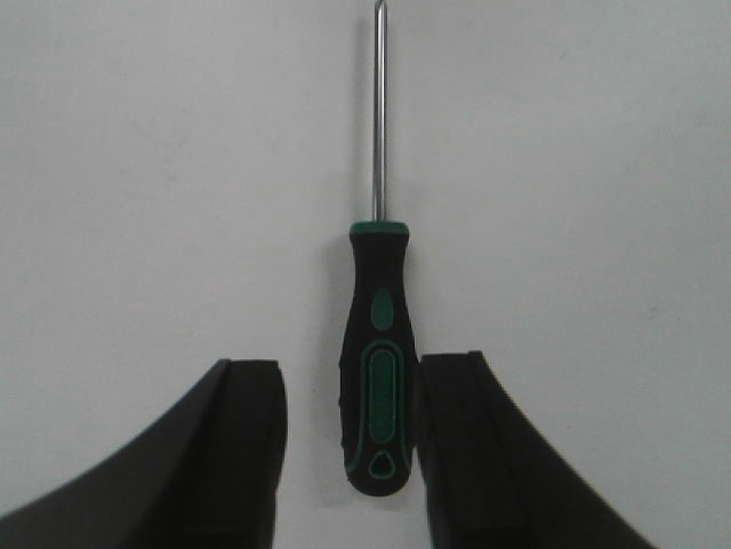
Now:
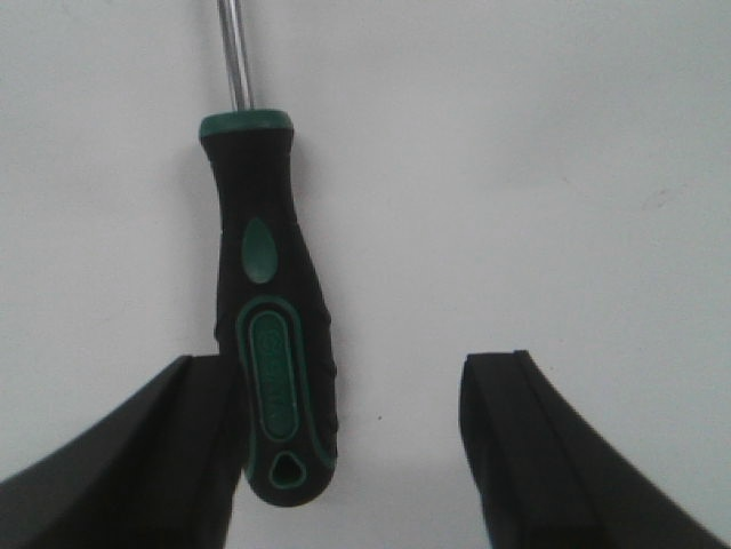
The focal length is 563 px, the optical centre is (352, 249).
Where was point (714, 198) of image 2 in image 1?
[690, 318]
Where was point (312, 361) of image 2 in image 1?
[407, 389]
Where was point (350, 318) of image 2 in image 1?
hidden
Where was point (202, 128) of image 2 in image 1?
[352, 229]
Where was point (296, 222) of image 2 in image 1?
[404, 295]
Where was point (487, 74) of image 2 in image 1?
[535, 215]
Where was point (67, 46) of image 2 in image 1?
[269, 167]
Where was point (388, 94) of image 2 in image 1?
[468, 220]
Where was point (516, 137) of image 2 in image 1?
[552, 259]
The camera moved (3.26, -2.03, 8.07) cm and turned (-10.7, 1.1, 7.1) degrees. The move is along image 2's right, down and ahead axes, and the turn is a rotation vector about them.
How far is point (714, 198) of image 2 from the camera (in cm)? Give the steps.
Match in image 1: (690, 318)
Lens distortion: small
Corrected for the turn = (690, 318) rotated by (10.7, -1.1, -7.1) degrees = (675, 171)
Parallax in x = 675 − 714 = -39 px
Pixels from centre = 675 − 352 = 323 px
Depth = (focal length × move right − pixels from centre × move ahead) / parallax = (563 × 3.26 − 323 × 8.07) / (-39) = (1835.38 − 2606.61) / (-39) = -771.23 / (-39) = 19.8 cm
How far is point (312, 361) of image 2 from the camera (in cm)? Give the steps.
Match in image 1: (407, 389)
Lens distortion: small
Corrected for the turn = (407, 389) rotated by (10.7, -1.1, -7.1) degrees = (405, 274)
Parallax in x = 405 − 312 = 93 px
Pixels from centre = 405 − 352 = 53 px
Depth = (focal length × move right − pixels from centre × move ahead) / parallax = (563 × 3.26 − 53 × 8.07) / 93 = (1835.38 − 427.71) / 93 = 1407.67 / 93 = 15.1 cm
